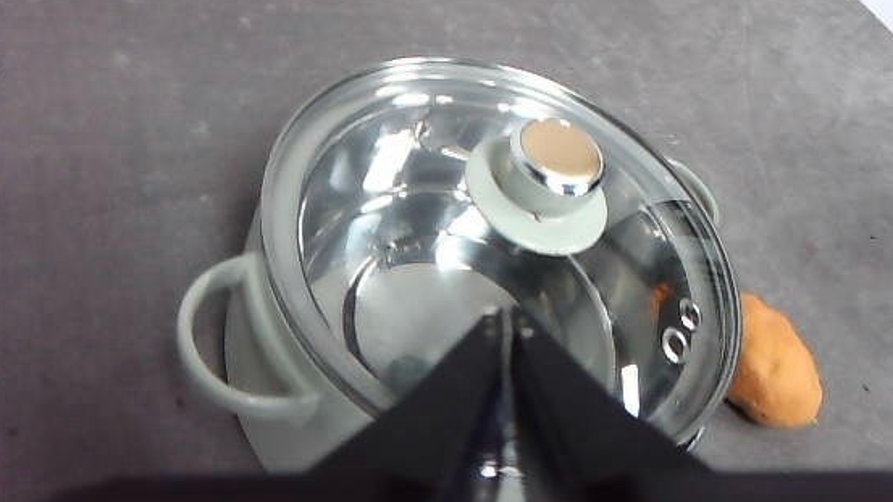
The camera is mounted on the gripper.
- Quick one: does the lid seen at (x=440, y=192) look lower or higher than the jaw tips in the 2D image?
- higher
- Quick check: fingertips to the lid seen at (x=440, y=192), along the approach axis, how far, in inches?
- 11.9 inches
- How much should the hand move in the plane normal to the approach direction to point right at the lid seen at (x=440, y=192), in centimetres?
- left by 4.2 centimetres, then down by 8.9 centimetres
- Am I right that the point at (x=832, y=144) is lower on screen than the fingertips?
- no
